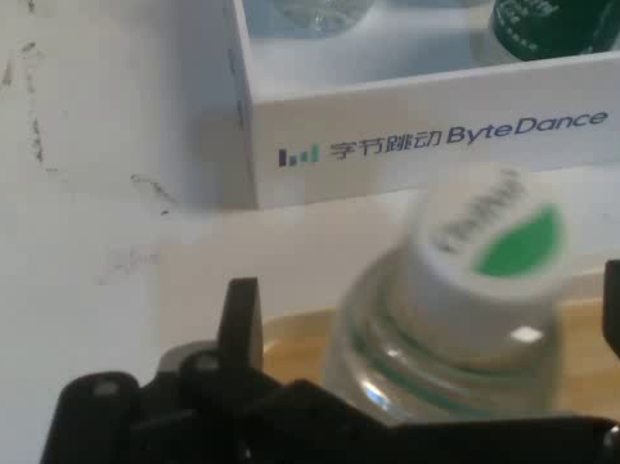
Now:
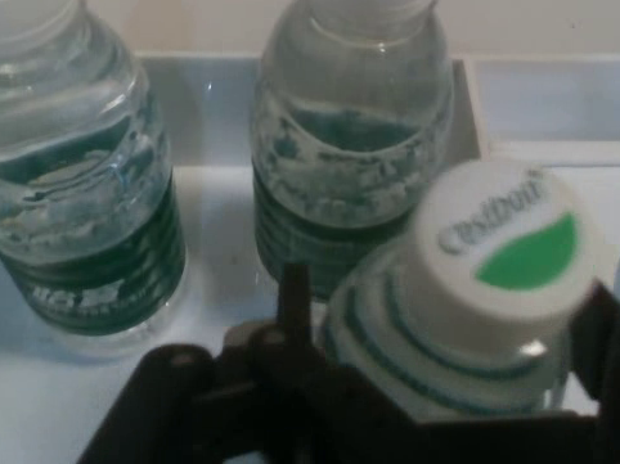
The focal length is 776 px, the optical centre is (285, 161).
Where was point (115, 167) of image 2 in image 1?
out of view
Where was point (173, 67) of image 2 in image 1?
out of view
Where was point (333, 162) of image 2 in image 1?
out of view
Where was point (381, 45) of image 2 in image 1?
out of view
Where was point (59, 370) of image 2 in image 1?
[301, 43]
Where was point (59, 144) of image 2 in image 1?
out of view
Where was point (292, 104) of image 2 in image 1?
out of view
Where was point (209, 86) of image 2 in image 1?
out of view
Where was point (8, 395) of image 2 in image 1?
[271, 59]
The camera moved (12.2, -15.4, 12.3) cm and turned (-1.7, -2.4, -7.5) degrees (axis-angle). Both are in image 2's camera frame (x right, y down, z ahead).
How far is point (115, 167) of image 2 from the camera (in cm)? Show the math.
In image 1: out of view, so can't triangulate
Depth ≈ 20.5 cm
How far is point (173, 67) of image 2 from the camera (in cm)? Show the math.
In image 1: out of view, so can't triangulate
Depth ≈ 29.8 cm
